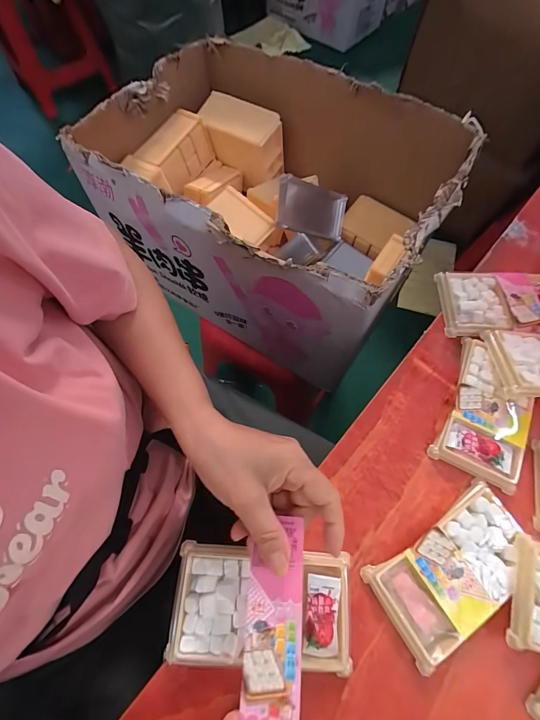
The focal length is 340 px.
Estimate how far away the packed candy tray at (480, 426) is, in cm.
32.8
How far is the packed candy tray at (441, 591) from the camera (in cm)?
27.8
